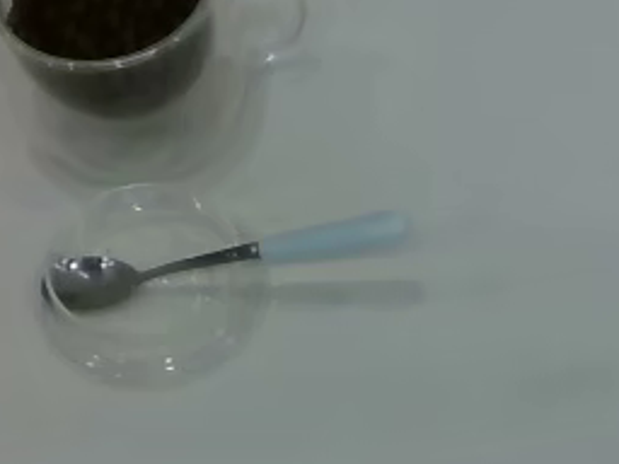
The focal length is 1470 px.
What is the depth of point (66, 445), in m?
0.54
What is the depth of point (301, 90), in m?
0.62
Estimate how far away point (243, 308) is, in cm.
56.7
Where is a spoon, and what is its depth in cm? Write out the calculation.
Position in the image: (85, 281)
Endpoints: (42, 288), (406, 237)
Size in pixels = √((406 - 42)² + (288 - 237)²) = 368 px
Real size ≈ 14.2 cm
Distance = focal length · real size / size in pixels = 1470 · 14.2 / 368 = 56.7 cm
